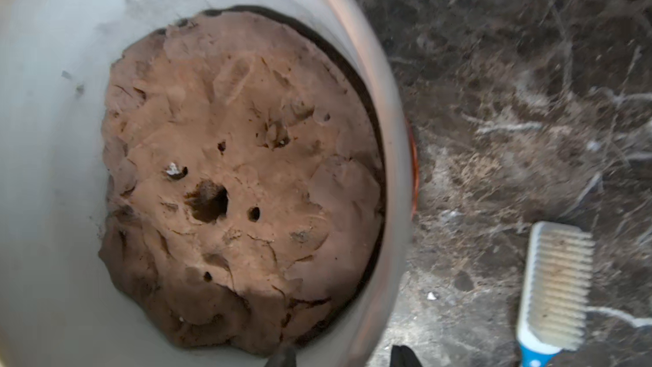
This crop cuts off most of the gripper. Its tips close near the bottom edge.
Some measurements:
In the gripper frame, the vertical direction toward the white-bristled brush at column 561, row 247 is down.
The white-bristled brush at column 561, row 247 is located 0.207 meters from the end effector's fingertips.
